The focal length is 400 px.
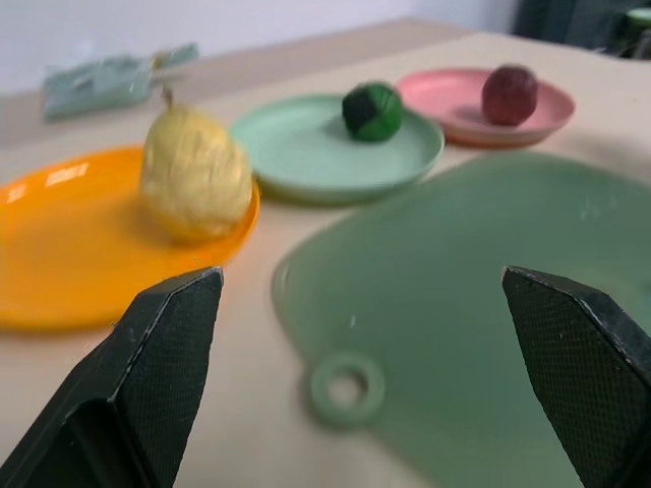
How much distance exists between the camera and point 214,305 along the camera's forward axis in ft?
0.312

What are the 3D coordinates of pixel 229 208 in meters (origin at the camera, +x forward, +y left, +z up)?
(0.254, 0.061, 0.023)

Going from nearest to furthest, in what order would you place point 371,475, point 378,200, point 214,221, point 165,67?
point 371,475 → point 214,221 → point 378,200 → point 165,67

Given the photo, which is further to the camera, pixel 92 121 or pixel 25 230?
pixel 92 121

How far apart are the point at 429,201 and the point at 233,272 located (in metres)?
0.159

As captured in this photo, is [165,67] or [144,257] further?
[165,67]

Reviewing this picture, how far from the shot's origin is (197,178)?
0.243 metres

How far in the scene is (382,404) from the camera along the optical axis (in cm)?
18.2

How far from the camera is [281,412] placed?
180 mm

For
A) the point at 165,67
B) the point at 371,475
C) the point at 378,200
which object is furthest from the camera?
the point at 165,67

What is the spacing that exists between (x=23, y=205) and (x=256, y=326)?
0.691 feet

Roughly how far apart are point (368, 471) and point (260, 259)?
0.145m

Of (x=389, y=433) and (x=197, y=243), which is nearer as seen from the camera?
(x=389, y=433)

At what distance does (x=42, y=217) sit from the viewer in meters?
0.293

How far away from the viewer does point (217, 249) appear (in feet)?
0.847

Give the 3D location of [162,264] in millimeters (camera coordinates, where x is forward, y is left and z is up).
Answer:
(256, 104, -12)

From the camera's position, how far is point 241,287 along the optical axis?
0.244 metres

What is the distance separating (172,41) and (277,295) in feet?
1.686

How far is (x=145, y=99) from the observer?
496 mm

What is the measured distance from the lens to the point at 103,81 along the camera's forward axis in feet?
1.724

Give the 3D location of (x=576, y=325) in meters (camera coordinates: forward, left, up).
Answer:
(0.072, -0.045, -0.014)

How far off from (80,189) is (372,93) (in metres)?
0.261

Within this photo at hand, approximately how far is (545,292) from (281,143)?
33.4 centimetres
